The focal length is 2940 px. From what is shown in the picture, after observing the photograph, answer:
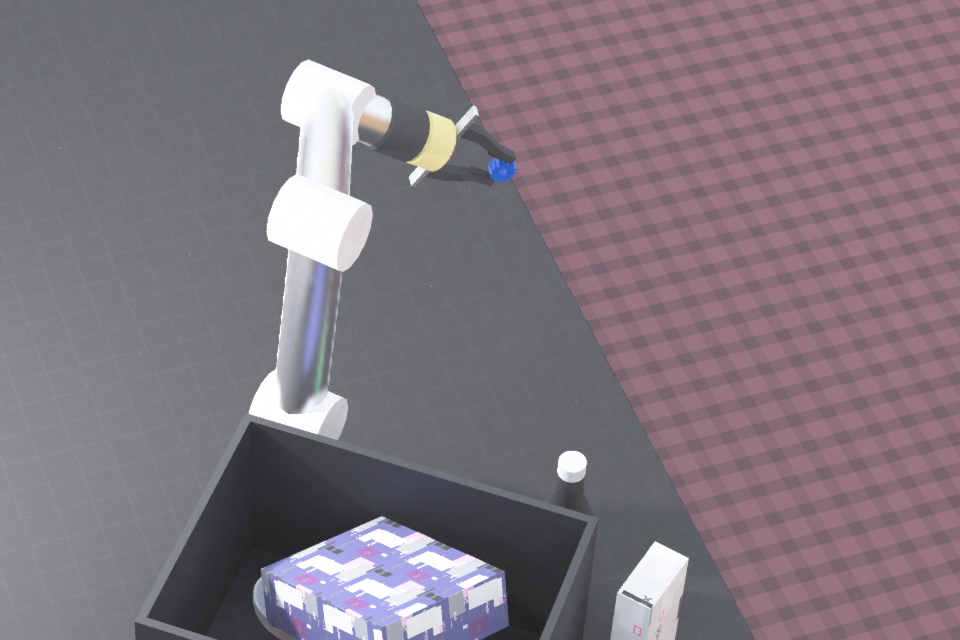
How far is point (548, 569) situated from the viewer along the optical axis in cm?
317.4

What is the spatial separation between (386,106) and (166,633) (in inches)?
30.17

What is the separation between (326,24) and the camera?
12.896 ft

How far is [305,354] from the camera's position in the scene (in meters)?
3.149

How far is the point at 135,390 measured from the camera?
11.402ft

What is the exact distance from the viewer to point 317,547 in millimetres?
3133

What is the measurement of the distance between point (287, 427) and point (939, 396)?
6.001 feet

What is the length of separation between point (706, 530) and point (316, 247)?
161.1 centimetres

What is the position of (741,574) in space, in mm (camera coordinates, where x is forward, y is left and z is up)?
(4459, -397, -386)

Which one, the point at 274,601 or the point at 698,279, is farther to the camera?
the point at 698,279

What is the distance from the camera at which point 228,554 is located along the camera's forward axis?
3.234 metres

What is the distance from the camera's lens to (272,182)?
146.57 inches

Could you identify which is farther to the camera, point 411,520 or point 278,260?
point 278,260

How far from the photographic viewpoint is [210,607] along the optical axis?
3.222 metres

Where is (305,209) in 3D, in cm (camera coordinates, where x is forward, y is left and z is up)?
(303.9, 18.0, 11.4)

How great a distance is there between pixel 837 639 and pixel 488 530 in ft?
4.449

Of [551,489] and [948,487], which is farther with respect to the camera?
[948,487]
